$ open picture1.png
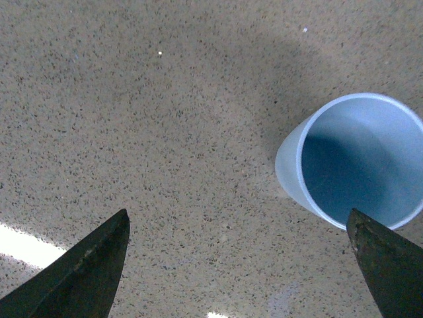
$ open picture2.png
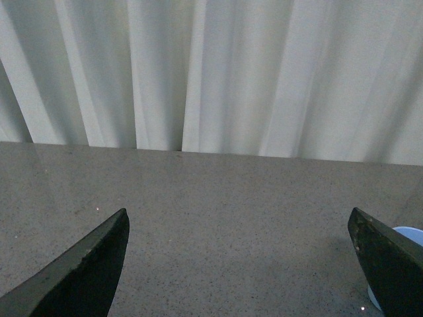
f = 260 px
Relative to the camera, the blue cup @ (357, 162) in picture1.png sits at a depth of 8.1 inches.
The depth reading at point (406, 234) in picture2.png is 13.8 inches.
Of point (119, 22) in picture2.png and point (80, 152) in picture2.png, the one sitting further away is point (80, 152) in picture2.png.
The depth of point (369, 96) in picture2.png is 23.3 inches.
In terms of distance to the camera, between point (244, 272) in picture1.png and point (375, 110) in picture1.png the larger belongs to point (244, 272) in picture1.png.
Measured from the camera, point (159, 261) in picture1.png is 9.3 inches away.
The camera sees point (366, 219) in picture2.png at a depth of 3.5 inches.
